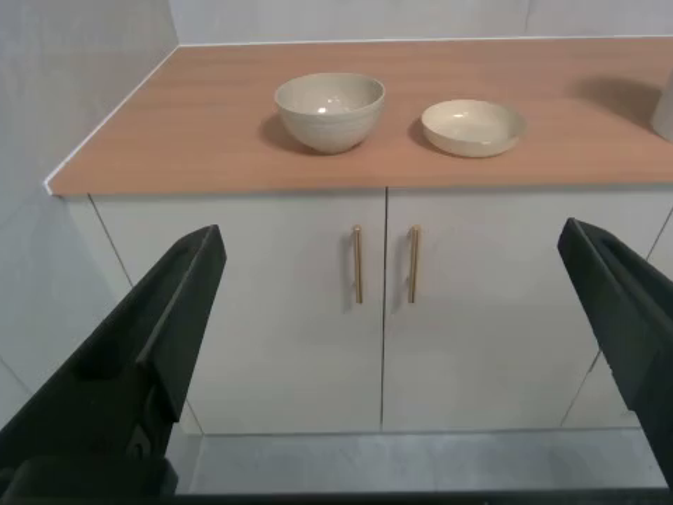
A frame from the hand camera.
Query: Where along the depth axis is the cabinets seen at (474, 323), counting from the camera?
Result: 29.2 inches
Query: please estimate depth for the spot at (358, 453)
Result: 41.8 inches
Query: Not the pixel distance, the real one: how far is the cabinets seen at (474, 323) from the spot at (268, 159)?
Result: 16.7 inches
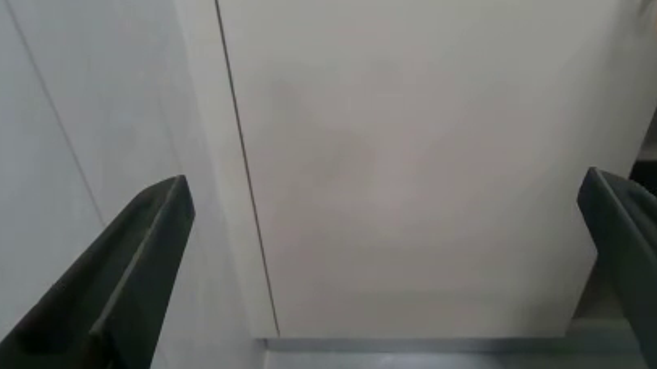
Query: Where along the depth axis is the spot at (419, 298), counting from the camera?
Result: 25.1 inches
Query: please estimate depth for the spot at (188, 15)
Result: 16.4 inches
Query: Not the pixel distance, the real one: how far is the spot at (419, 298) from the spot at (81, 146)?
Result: 18.1 inches
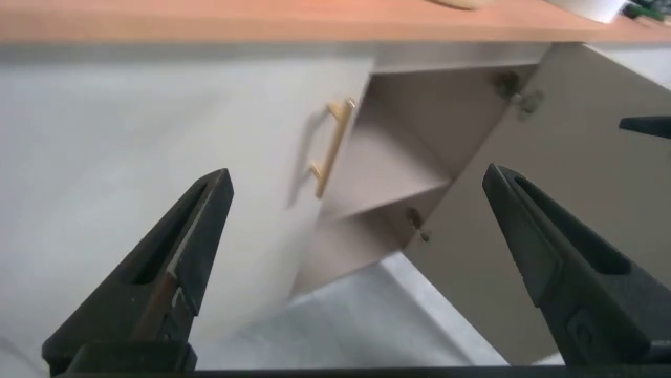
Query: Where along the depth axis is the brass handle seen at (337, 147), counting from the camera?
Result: 14.9 inches
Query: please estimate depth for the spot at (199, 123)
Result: 10.6 inches
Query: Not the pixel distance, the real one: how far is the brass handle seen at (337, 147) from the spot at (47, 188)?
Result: 9.9 inches
